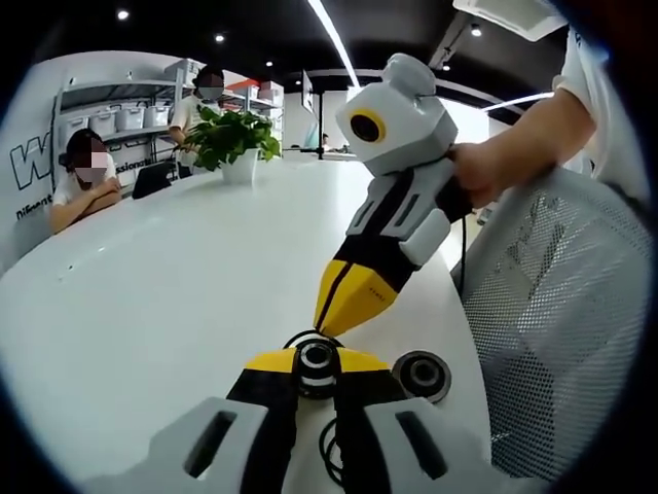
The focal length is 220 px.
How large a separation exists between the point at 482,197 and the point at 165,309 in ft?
1.033

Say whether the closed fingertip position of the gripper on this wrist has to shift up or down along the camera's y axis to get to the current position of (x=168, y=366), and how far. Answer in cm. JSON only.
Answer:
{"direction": "down", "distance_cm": 2.8}

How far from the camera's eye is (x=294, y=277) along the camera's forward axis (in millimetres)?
234

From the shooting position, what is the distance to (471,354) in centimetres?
13.7

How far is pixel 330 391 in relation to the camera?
0.111 m

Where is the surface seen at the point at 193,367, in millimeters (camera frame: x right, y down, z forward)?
(-95, 85, 120)

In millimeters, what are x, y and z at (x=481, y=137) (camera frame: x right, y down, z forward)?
(4175, -3012, 4060)

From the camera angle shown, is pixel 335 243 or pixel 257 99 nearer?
pixel 335 243

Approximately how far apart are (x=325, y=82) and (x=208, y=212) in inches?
231.30

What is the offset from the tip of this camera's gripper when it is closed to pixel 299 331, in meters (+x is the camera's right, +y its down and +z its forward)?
(-0.023, 0.006, 0.049)

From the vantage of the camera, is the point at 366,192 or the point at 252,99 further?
the point at 252,99

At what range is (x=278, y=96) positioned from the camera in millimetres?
3790

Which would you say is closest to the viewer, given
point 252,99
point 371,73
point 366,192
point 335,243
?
point 335,243

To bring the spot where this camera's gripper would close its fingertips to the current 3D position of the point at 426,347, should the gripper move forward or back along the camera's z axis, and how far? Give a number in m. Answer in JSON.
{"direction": "forward", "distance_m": 0.034}

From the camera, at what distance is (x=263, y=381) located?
73 millimetres

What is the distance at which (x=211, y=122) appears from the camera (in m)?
0.621

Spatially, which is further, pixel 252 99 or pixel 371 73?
pixel 371 73

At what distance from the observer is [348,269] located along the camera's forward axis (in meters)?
0.135

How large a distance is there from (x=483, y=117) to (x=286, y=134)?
5.394m

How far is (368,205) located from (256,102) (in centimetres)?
424.2

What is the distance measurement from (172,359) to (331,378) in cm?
12.1

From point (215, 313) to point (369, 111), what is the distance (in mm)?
202

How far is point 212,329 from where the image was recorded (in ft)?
0.512

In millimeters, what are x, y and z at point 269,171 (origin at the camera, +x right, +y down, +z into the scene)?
(-278, -403, 1031)

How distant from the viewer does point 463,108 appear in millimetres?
3894

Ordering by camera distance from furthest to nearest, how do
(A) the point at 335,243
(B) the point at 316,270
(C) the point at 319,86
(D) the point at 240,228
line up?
(C) the point at 319,86
(D) the point at 240,228
(A) the point at 335,243
(B) the point at 316,270

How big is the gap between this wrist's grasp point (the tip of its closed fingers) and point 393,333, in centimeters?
7.3
